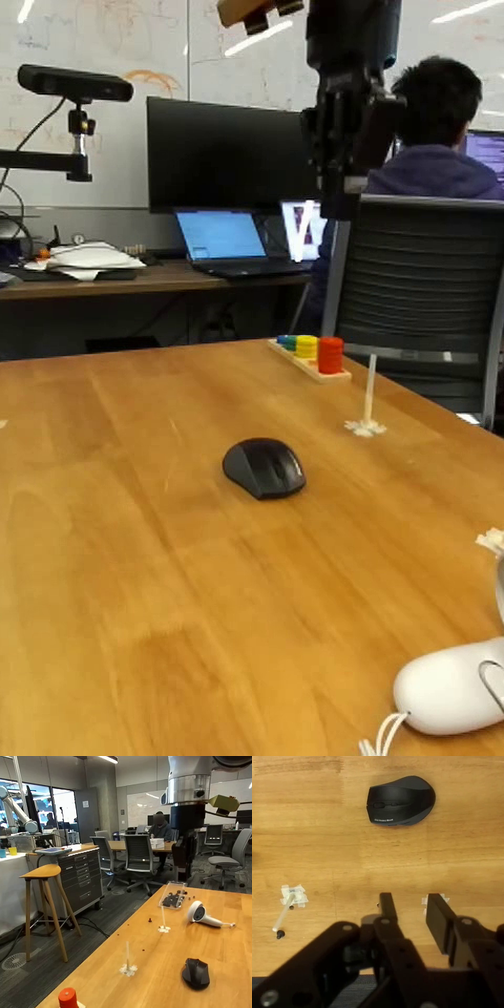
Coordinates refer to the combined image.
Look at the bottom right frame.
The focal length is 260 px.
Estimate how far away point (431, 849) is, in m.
0.44
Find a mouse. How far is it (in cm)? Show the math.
Position in the image: (400, 800)
Edge pixels: (367, 813), (434, 793)
Apparent size = sqrt((434 - 367)**2 + (813 - 793)**2) = 70 px
Physical size ~ 10.4 cm
Depth = focal length * physical size / apparent size = 260 * 10.4 / 70 = 38.6 cm
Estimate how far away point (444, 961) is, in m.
0.51
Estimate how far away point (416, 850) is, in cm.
43.8
